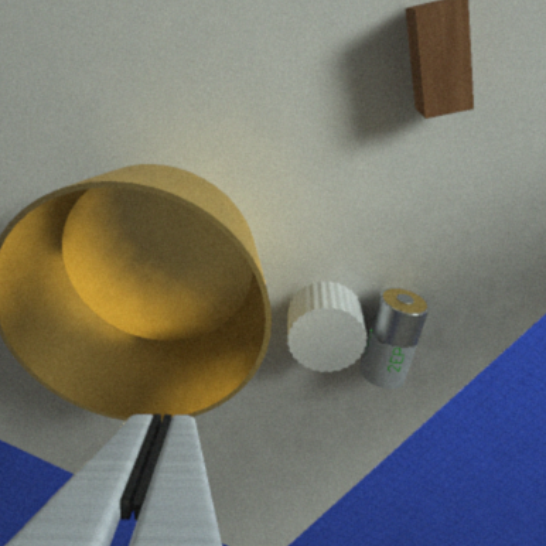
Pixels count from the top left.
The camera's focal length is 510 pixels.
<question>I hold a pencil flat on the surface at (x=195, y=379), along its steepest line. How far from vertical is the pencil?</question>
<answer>11°</answer>
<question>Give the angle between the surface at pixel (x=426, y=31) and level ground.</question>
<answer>1°</answer>
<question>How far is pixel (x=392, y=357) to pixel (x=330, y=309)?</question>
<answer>4.5 centimeters</answer>
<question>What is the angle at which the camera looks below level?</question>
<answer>61°</answer>
